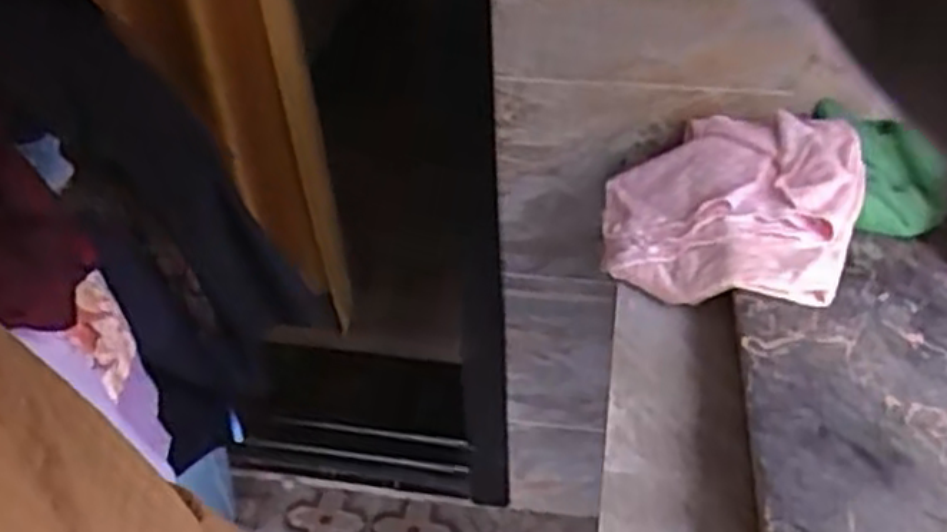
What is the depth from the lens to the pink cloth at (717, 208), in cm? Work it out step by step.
Edge pixels: (603, 208), (861, 208)
True size parallel to the image plane ≈ 26.0 cm
Size in the image = 861 - 603 = 258 px
Focal length ≈ 960 px
Distance = focal length * true size / size in the image = 960 * 26.0 / 258 = 96.7 cm
